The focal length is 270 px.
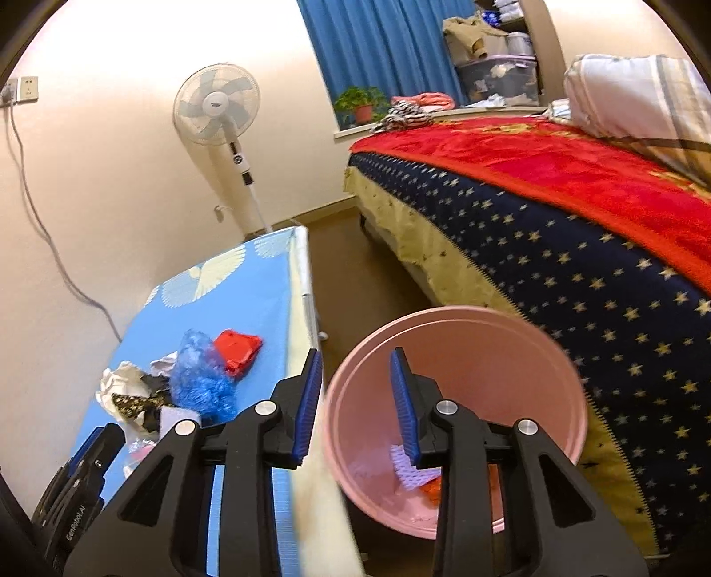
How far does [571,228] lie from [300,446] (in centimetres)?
24.4

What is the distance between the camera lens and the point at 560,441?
0.560 ft

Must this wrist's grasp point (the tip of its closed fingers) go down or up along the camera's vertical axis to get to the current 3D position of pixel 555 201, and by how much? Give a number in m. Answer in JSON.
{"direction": "up", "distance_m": 0.118}

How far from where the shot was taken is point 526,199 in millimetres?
223

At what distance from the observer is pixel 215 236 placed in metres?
1.197

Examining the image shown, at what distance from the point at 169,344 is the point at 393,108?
1029 millimetres

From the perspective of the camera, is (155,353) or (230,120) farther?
(230,120)

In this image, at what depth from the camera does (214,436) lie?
0.067m

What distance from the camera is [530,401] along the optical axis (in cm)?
25.1

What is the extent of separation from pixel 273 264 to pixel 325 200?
1.250m

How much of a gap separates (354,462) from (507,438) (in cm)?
21.1

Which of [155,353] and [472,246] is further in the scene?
[155,353]

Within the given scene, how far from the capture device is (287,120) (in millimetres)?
1322

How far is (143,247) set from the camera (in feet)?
2.049

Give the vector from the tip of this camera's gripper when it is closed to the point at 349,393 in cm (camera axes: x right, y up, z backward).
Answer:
(-0.7, -6.9, -14.4)

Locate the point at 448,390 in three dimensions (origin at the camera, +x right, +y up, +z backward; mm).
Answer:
(133, -140, -355)

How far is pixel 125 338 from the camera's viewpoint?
1.476 ft

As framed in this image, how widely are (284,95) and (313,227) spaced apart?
0.842m

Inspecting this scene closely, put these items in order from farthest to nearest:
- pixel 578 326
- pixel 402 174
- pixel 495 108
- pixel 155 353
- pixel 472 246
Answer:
pixel 495 108, pixel 402 174, pixel 155 353, pixel 472 246, pixel 578 326

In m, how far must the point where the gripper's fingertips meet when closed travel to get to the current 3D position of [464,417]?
0.066

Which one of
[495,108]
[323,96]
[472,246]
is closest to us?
[472,246]

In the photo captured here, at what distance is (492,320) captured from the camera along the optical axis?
28.9 cm

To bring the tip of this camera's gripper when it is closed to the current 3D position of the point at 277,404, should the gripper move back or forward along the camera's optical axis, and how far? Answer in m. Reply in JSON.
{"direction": "back", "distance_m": 0.049}

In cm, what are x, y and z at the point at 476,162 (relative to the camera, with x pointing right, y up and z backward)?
(16.7, 17.9, -32.0)

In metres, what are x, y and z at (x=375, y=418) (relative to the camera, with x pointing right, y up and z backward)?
(0.026, -0.162, -0.323)

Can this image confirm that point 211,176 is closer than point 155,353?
No

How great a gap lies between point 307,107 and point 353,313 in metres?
1.244
